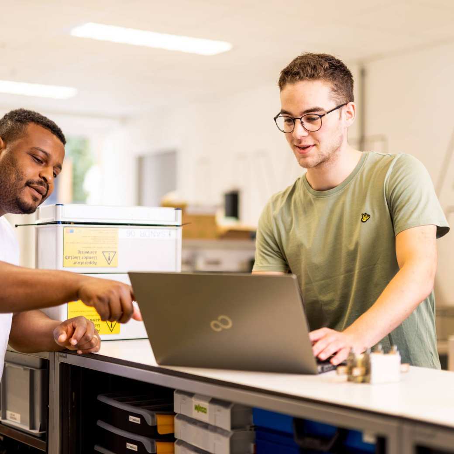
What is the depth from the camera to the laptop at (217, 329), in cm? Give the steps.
Edge pixels: (128, 274), (333, 368)
Physical size parallel to the image plane ≈ 42.0 cm
Apparent size = √((333 − 128)² + (368 − 274)²) = 226 px
Focal length ≈ 710 px
Distance = focal length × physical size ÷ apparent size = 710 × 42.0 ÷ 226 = 131.9 cm
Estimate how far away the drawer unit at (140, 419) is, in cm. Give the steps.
Edge pixels: (97, 411), (174, 419)
Physical size parallel to the image plane ≈ 18.7 cm
Apparent size = √((174 − 97)² + (419 − 411)²) = 77 px
Distance = focal length × physical size ÷ apparent size = 710 × 18.7 ÷ 77 = 172.4 cm
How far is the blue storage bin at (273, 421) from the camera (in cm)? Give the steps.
Edge pixels: (252, 416), (293, 425)
Physical size parallel to the image plane ≈ 8.0 cm
Apparent size = √((293 − 252)² + (425 − 416)²) = 42 px
Distance = focal length × physical size ÷ apparent size = 710 × 8.0 ÷ 42 = 135.2 cm
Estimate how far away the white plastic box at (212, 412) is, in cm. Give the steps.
Edge pixels: (173, 403), (252, 421)
Physical size parallel to the image plane ≈ 16.4 cm
Apparent size = √((252 − 173)² + (421 − 403)²) = 81 px
Distance = focal length × physical size ÷ apparent size = 710 × 16.4 ÷ 81 = 143.8 cm
